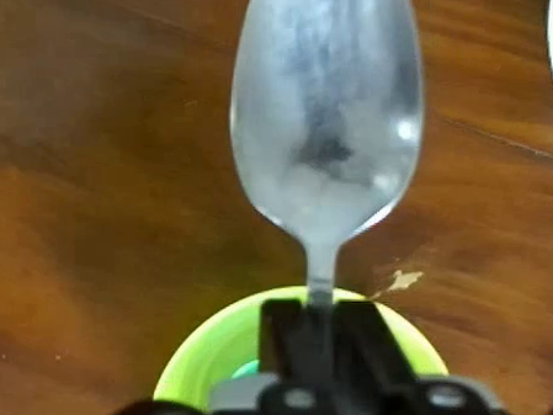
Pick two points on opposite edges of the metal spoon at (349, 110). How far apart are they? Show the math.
True size ≈ 3.8 cm
Opposite edges: (229, 110), (423, 110)
Size in pixels = 423 - 229 = 194 px
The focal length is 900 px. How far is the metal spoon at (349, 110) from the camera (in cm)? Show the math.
Depth = focal length · true size / size in pixels = 900 · 3.8 / 194 = 17.6 cm
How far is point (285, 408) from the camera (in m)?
0.12
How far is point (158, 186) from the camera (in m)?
0.37
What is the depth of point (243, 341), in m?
0.34
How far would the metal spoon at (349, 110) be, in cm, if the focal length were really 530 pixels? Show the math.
Depth = focal length · true size / size in pixels = 530 · 3.8 / 194 = 10.4 cm
